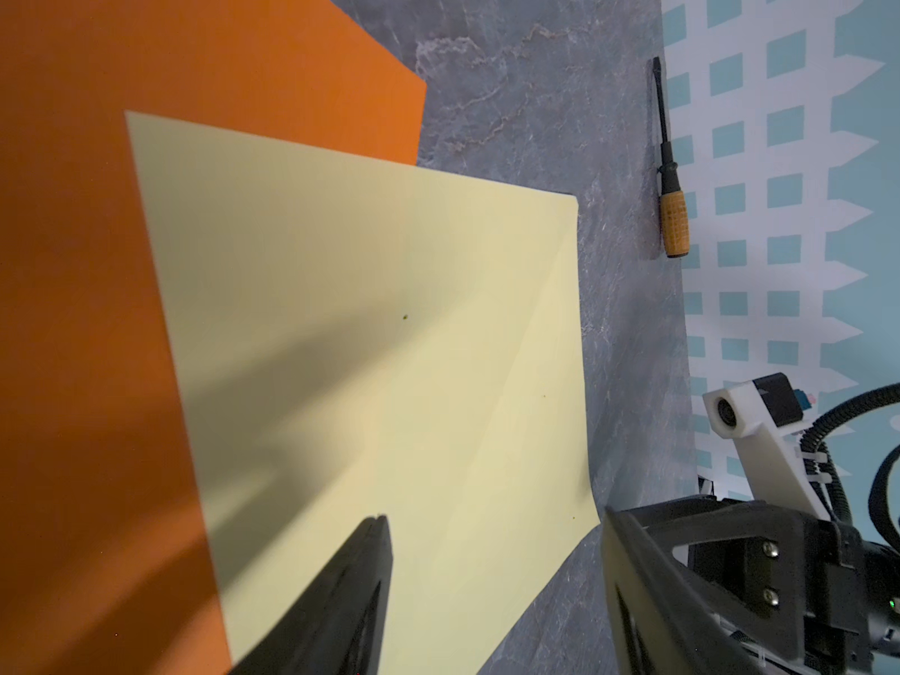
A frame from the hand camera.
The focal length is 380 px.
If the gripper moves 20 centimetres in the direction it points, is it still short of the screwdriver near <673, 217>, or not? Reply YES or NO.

YES

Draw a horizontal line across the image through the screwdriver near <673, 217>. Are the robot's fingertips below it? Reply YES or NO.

YES

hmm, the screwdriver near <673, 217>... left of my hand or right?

right

